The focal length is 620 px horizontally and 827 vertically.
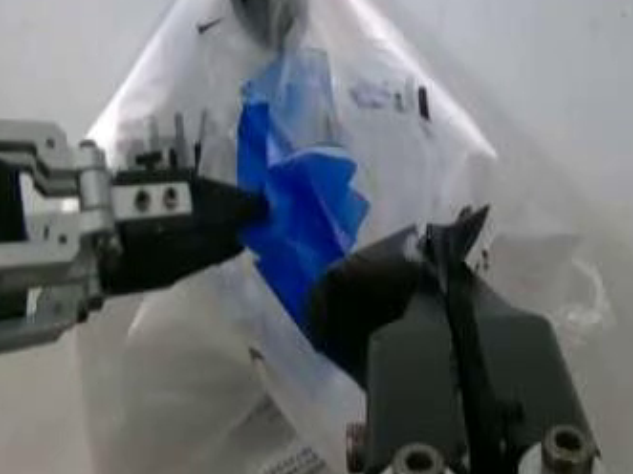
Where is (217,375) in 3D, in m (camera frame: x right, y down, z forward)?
(-0.076, 0.081, 0.488)

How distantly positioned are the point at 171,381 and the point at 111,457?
2.51 inches

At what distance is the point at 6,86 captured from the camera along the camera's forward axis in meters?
0.569

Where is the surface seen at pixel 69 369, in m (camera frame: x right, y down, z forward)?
(-0.226, 0.094, 0.595)

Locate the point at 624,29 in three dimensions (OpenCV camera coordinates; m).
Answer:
(0.203, -0.103, 0.398)

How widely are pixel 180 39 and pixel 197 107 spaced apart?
3.7cm

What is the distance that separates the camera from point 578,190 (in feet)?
1.383

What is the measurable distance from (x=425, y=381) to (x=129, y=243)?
0.160 m

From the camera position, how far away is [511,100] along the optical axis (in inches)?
16.88

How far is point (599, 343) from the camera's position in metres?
0.431

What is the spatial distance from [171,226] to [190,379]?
0.255 m

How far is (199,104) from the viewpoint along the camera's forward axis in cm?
46.2

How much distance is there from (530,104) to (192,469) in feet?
1.079

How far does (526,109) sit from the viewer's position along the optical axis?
16.77 inches

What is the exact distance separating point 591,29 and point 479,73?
77 mm

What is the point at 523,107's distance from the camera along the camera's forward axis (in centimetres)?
42.7

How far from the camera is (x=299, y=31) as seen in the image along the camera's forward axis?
44.3cm

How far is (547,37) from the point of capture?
0.415 meters
